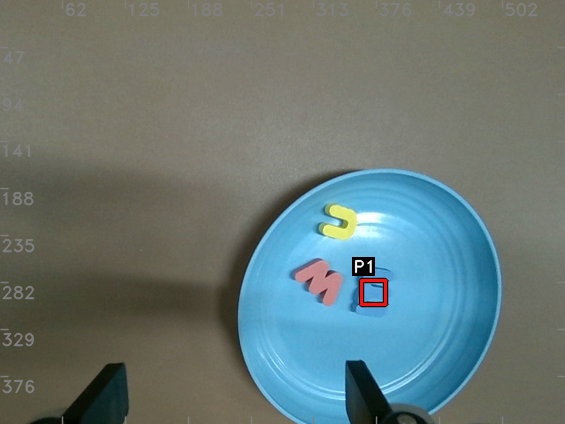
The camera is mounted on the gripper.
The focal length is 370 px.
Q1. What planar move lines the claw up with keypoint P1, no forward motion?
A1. 3.7 inches right and 0.1 inches up

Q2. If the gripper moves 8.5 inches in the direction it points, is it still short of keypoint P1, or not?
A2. no

